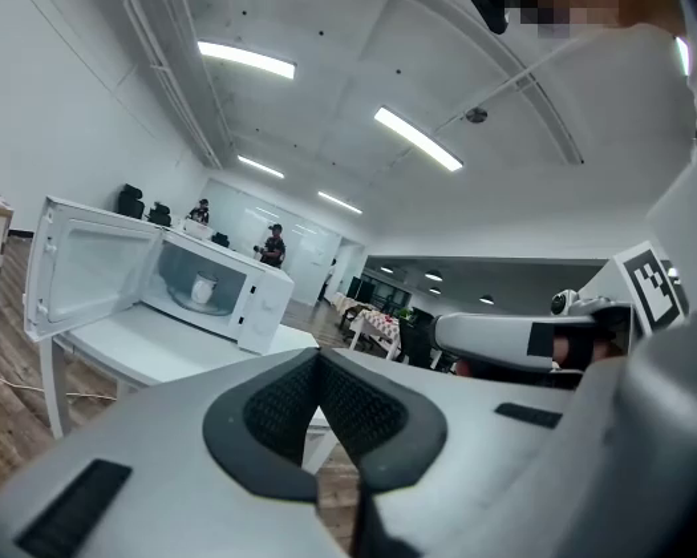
How far into the scene is the spot at pixel (359, 142), counting from the camera in feet? A rough figure will do. Return JSON.
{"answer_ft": 11}
Camera distance of the spot at pixel (201, 307) in feet? A rough figure will do. Return JSON.
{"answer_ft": 2}
Let me know the depth of the spot at pixel (179, 206). I need it in feet. A rough figure will do. Return JSON.
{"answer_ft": 12}
Which has more distance from the camera: the spot at pixel (231, 149) or the spot at pixel (166, 114)? Return JSON.
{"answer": "spot at pixel (231, 149)"}
